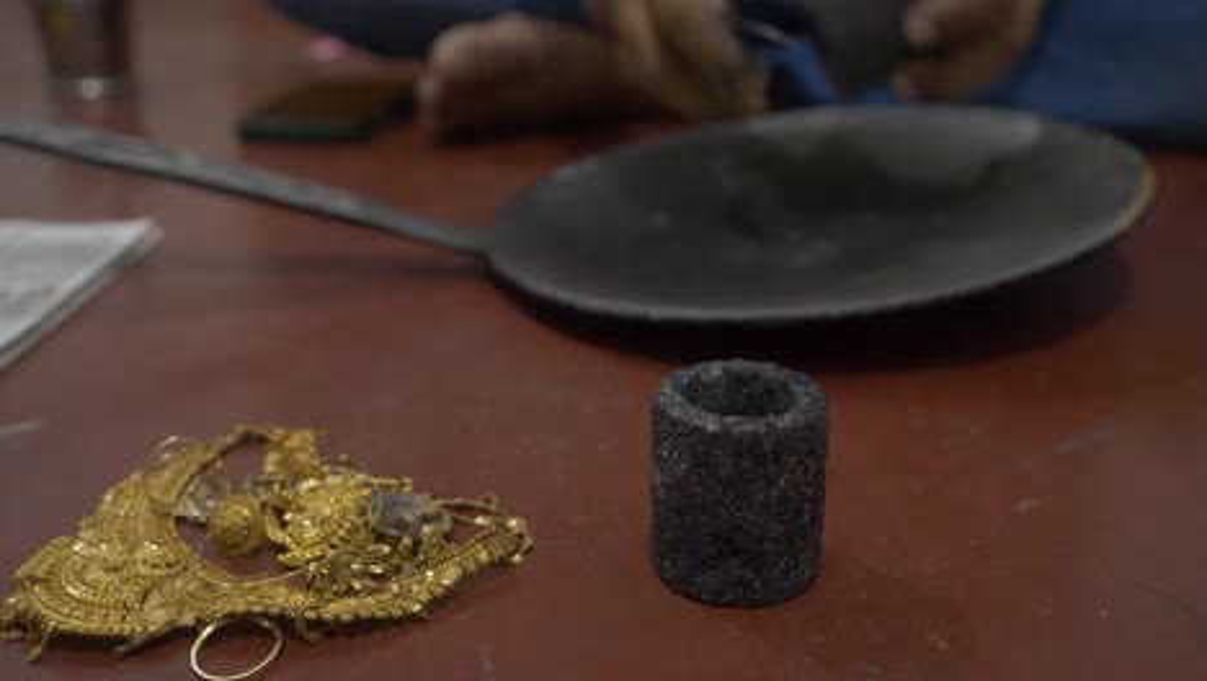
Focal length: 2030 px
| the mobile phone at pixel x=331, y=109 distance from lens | 148.6 cm. |
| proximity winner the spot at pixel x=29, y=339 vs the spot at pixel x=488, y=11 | The spot at pixel x=29, y=339. |
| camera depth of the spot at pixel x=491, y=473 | 92.4 cm. |
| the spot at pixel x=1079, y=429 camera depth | 94.7 cm. |
